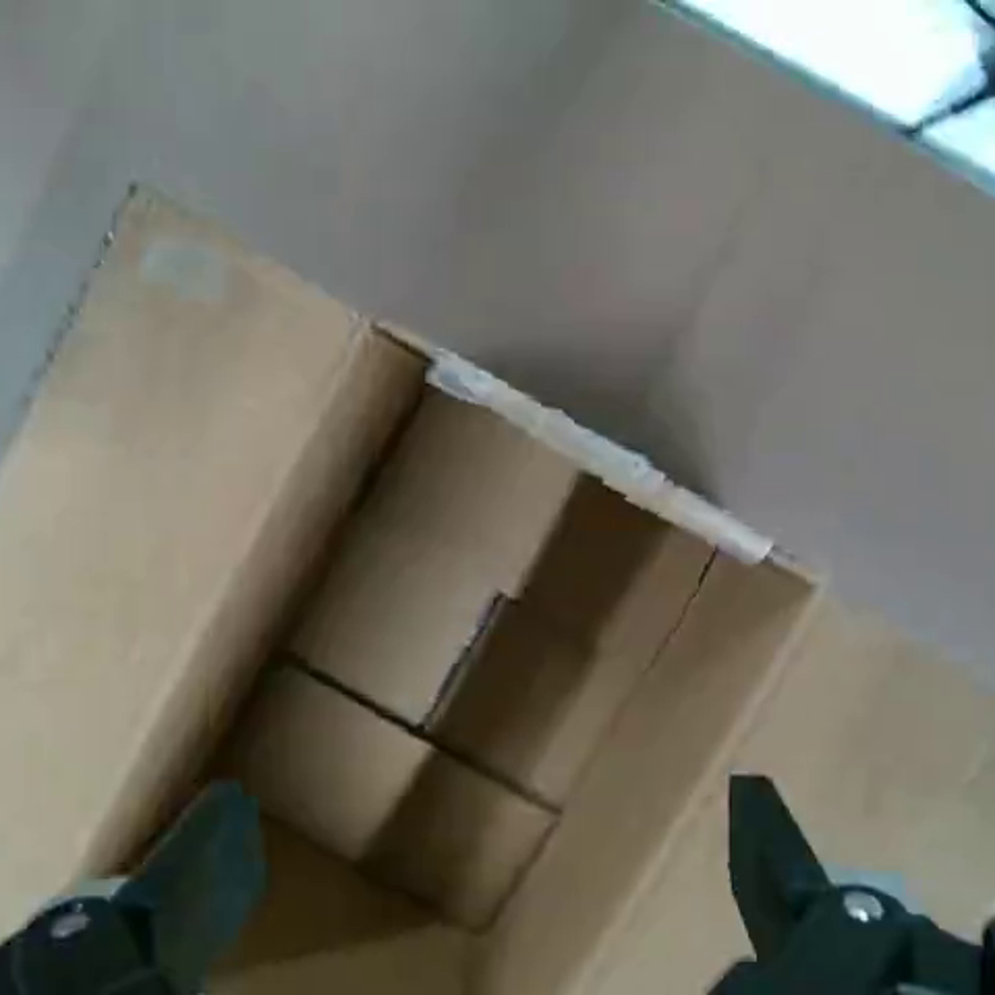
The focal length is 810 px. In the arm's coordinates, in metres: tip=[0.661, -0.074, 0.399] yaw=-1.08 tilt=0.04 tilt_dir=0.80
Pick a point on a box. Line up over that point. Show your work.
Box: pixel (455, 602)
Spot straight below the gripper: (541, 538)
Gap right in the image ≈ -0.059 m
Gap up in the image ≈ -0.043 m
Image right, in the arm's axes = (cos(yaw), sin(yaw)) = (cos(-1.08), sin(-1.08)) = (0.471, -0.882)
Image up, in the arm's axes = (-sin(yaw), cos(yaw)) = (0.882, 0.471)
Move = gap right × image right + gap up × image up = -0.059 × (0.471, -0.882) + (-0.043) × (0.882, 0.471) = (-0.066, 0.032) m
Target = tip + move = (0.661, -0.074) + (-0.066, 0.032) = (0.595, -0.042) m
Distance to move = √((-0.066)² + 0.032²) = 0.073 m
Lined up to begin with (within 0.02 m)? 0.073 ≥ 0.02, so no
